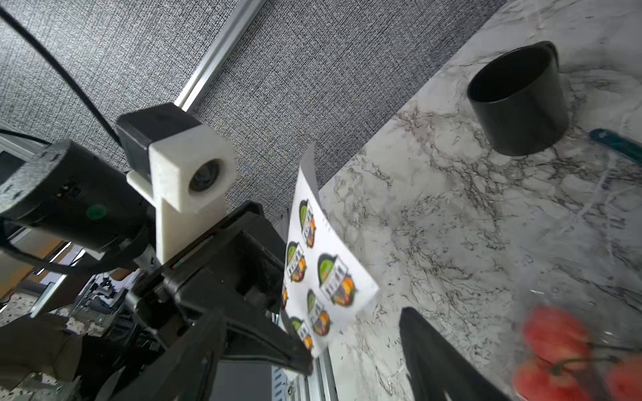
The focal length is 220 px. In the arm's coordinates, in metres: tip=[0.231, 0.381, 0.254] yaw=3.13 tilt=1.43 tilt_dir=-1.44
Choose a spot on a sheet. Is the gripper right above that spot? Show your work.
Sheet: pixel (323, 277)
Where the gripper would land: (321, 326)
Error right in the picture: about 0.015 m
Error up in the picture: about 0.008 m
Picture right, in the arm's axes = (cos(yaw), sin(yaw)) = (cos(3.13), sin(3.13)) = (-1.000, 0.012)
Picture up, in the arm's axes = (-sin(yaw), cos(yaw)) = (-0.012, -1.000)
Move = error right * picture right + error up * picture up = 0.015 * (-1.000, 0.012) + 0.008 * (-0.012, -1.000) = (-0.015, -0.008) m
Target = tip + move = (0.231, 0.381) + (-0.015, -0.008) = (0.216, 0.373) m
Distance to move = sqrt((-0.015)^2 + (-0.008)^2) = 0.017 m
Lined up (within 0.02 m)? 0.017 < 0.02, so yes
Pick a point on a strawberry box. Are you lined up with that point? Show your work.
Strawberry box: pixel (556, 343)
Where the gripper would land: (321, 326)
Error right in the picture: about 0.073 m
Error up in the picture: about 0.031 m, after correcting for the viewing angle (in raw pixels, the point is below the landing spot)
Picture right, in the arm's axes = (cos(yaw), sin(yaw)) = (cos(3.13), sin(3.13)) = (-1.000, 0.012)
Picture up, in the arm's axes = (-sin(yaw), cos(yaw)) = (-0.012, -1.000)
Move = error right * picture right + error up * picture up = 0.073 * (-1.000, 0.012) + 0.031 * (-0.012, -1.000) = (-0.073, -0.030) m
Target = tip + move = (0.231, 0.381) + (-0.073, -0.030) = (0.158, 0.351) m
Distance to move = sqrt((-0.073)^2 + (-0.030)^2) = 0.079 m
Lined up (within 0.02 m)? 0.079 >= 0.02, so no
